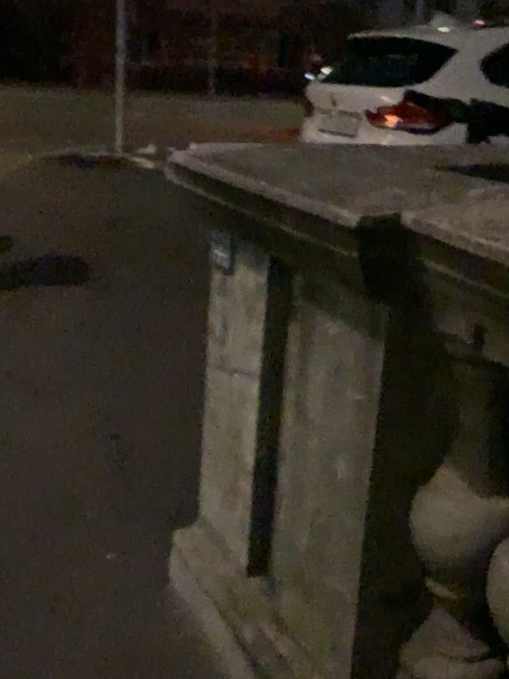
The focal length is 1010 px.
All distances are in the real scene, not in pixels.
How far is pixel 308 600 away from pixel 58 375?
2254 millimetres

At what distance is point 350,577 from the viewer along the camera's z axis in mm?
1635

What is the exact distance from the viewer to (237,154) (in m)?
1.83

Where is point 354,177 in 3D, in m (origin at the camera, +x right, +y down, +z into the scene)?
(0.15, -0.25, 1.57)

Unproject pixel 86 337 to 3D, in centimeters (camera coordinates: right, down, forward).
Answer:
(-73, -1, 438)

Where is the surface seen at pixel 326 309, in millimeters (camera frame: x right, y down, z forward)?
(117, -49, 1649)

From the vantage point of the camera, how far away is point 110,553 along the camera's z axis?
2556 mm

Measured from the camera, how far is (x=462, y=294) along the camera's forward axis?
54.6 inches

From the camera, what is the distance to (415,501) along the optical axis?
160 cm

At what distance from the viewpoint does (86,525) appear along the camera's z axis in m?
2.69

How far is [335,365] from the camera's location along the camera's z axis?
5.40ft

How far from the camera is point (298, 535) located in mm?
1851

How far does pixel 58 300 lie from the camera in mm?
4931
